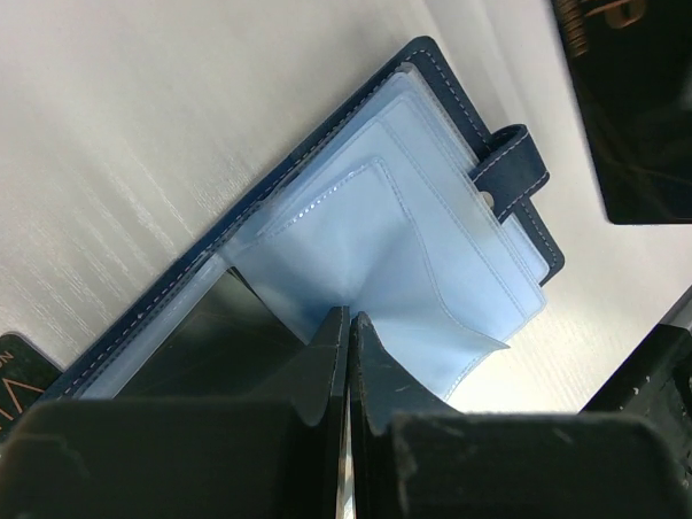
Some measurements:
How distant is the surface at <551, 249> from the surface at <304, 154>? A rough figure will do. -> 10 centimeters
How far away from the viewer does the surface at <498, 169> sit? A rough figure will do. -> It's 14 centimeters away.
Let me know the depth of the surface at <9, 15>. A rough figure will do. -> That's 10 centimeters.
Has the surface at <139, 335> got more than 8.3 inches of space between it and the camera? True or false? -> false
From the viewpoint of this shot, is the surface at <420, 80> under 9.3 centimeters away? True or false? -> false
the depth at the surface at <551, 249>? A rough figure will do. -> 17 centimeters.
